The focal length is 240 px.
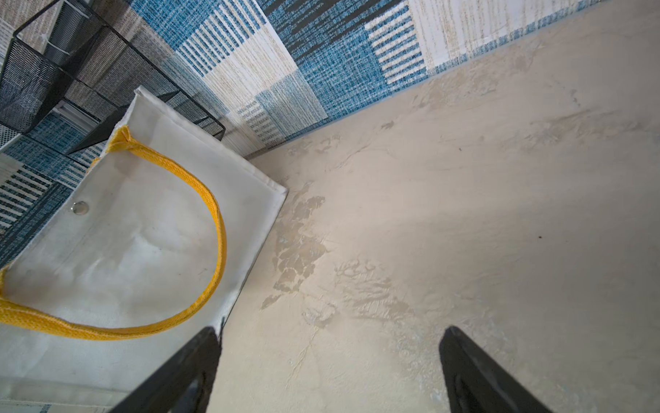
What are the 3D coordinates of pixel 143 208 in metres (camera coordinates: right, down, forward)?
(-0.229, 0.002, 0.300)

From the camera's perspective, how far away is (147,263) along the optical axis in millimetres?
307

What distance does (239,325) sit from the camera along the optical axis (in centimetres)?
34.2

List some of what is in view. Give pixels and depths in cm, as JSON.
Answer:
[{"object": "bag", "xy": [137, 234], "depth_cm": 29.8}]

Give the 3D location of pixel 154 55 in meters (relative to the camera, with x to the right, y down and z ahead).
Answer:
(-0.365, -0.292, 0.505)

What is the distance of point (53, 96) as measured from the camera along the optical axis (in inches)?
20.00

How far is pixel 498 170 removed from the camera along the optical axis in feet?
0.830

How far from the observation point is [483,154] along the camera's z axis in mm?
273

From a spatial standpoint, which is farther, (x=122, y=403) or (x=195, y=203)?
(x=195, y=203)

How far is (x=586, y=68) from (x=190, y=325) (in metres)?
0.559

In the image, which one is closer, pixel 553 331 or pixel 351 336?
pixel 553 331

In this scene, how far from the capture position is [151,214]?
1.007 ft

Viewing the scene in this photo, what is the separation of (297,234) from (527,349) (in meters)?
0.282

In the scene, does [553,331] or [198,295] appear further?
[198,295]

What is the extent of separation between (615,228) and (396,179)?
0.196 metres

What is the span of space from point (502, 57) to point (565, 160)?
188mm

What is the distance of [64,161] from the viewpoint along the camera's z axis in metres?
0.654

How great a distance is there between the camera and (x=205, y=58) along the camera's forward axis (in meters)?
0.492
